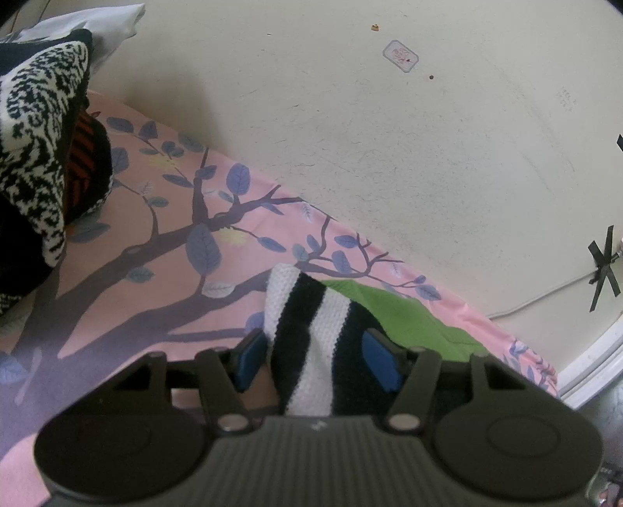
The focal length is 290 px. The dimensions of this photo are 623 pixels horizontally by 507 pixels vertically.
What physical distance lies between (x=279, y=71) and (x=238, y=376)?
28.6cm

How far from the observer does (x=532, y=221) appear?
315 mm

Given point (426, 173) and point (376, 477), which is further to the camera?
point (426, 173)

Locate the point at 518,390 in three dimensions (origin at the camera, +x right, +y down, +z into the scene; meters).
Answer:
(0.056, 0.035, 0.061)

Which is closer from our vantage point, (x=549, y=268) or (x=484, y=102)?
(x=484, y=102)

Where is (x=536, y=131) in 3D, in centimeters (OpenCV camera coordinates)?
(26.8, -16.6, 24.8)

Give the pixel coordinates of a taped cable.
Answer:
(600, 269)

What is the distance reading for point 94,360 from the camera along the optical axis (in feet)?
0.314

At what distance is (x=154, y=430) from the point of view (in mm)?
50

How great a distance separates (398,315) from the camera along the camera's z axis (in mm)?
265

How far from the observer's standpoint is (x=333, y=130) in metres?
0.283

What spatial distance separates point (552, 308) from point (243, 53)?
24.10 inches

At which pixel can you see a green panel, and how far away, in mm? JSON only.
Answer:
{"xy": [410, 319], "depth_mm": 273}

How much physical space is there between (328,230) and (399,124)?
0.479 feet

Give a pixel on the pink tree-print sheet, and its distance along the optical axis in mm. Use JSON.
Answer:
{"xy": [164, 250], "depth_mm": 171}

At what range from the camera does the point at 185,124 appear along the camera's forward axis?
28.3 centimetres

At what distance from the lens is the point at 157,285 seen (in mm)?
149

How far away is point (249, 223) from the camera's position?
257 millimetres

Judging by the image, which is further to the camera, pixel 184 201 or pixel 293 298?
pixel 184 201

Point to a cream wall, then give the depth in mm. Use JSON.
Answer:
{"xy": [389, 137], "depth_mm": 282}

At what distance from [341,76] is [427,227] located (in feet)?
0.671
